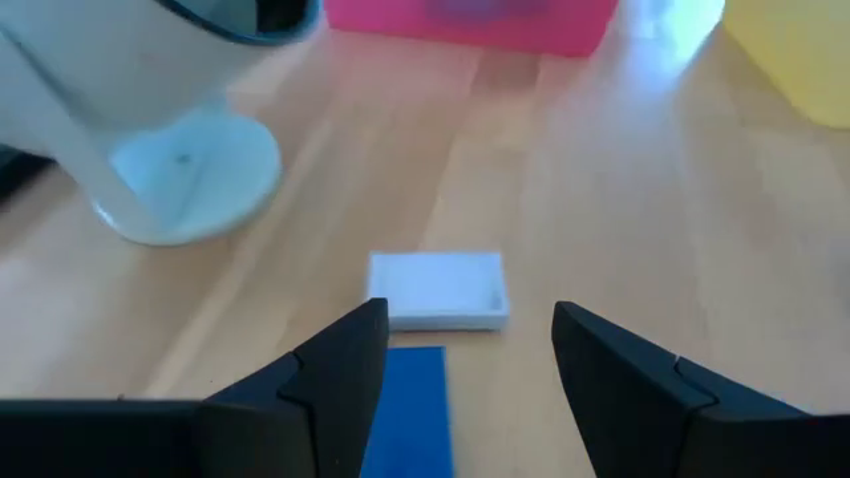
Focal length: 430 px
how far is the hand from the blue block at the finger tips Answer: Approx. 6.8 centimeters
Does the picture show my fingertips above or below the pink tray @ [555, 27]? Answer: Below
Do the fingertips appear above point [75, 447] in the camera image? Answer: Yes
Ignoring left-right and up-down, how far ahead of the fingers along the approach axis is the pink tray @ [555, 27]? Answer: Approx. 26.7 centimeters
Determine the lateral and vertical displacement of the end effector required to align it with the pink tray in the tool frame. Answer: Right by 8.6 centimeters and up by 9.9 centimeters
